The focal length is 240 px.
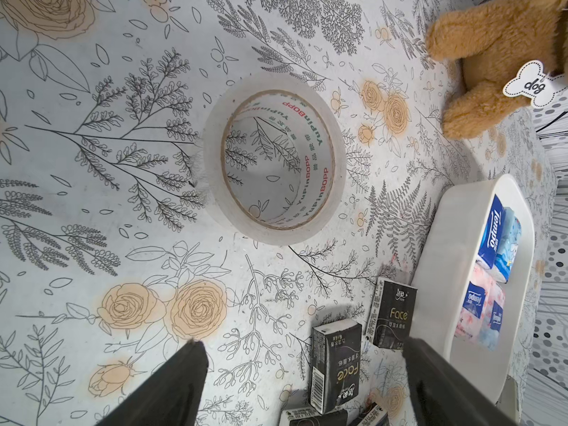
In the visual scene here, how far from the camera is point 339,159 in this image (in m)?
0.169

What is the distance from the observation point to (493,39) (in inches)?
9.84

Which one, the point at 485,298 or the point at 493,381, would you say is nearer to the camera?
the point at 485,298

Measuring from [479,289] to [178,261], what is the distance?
0.959ft

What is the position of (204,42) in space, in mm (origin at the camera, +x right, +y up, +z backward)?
(-53, 108, -167)

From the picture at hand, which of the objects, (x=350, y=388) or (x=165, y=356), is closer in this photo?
(x=165, y=356)

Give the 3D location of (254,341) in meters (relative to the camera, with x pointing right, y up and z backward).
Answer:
(-0.022, -0.095, -0.191)

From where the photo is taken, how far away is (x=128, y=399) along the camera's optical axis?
0.068m

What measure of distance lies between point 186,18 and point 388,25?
21.0 cm

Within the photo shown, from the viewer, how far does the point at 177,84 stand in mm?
160

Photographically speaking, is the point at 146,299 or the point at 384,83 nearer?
the point at 146,299

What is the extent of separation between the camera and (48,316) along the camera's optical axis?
0.135 m

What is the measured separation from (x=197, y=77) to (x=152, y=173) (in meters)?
0.067

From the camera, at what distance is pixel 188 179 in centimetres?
16.5

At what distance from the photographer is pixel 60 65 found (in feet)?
0.441

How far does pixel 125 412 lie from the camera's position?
64 mm

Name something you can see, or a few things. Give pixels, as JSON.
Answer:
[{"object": "tape roll", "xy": [279, 235]}]

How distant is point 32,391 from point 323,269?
0.633 feet
